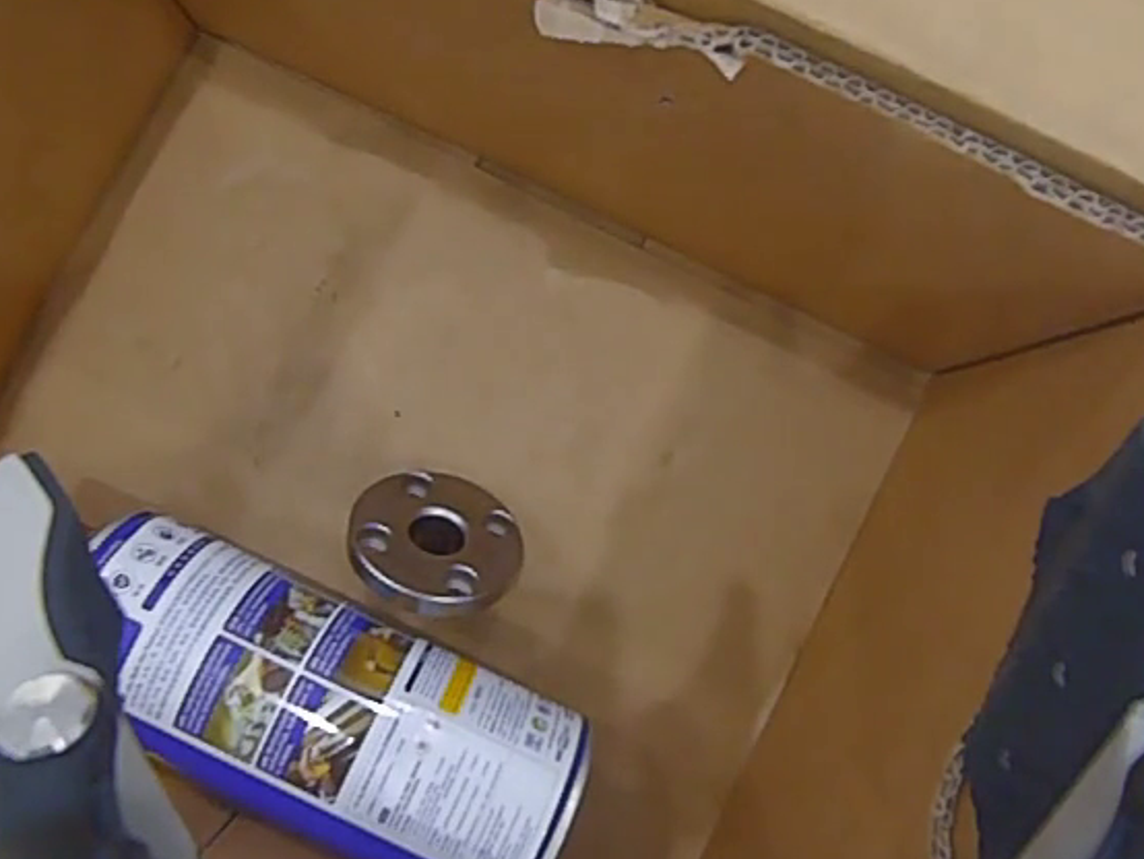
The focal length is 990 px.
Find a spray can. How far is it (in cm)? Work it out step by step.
Location: (321, 717)
Opposite edges: (268, 818), (366, 613)
Size in pixels = sqrt((366 - 268)**2 + (818 - 613)**2) = 227 px
Physical size ~ 6.1 cm
Distance = focal length * physical size / size in pixels = 990 * 6.1 / 227 = 26.6 cm
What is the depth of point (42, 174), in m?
0.30
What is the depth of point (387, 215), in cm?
34.5
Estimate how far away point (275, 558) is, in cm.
33.6
